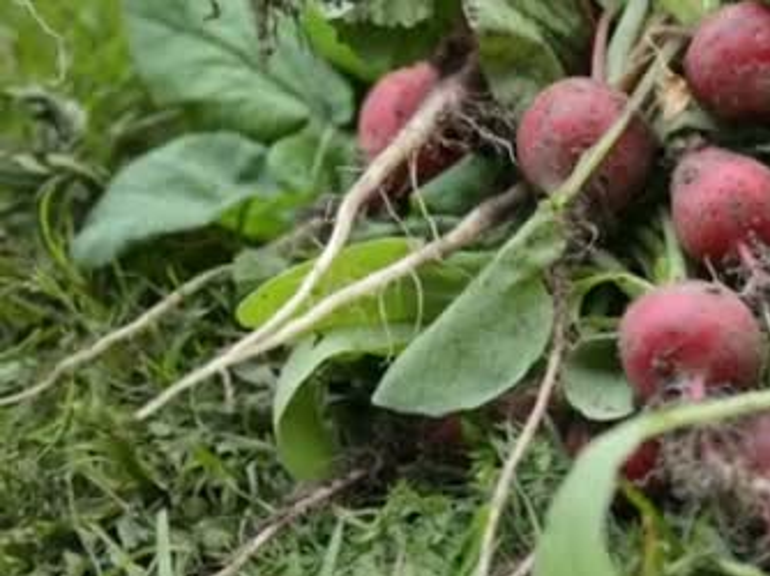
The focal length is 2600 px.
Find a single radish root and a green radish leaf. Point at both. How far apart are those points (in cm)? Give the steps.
Single radish root: at (337, 233), depth ≈ 53.2 cm
Green radish leaf: at (370, 307), depth ≈ 53.7 cm
Offset across the image ≈ 1.6 cm
Depth offset = 53.7 - 53.2 = 0.5 cm
Total distance = √(offset across the image² + depth offset²) = √(1.6² + 0.5²) = 1.7 cm
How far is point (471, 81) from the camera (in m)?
0.57
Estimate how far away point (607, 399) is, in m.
0.52
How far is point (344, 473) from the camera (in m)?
0.54
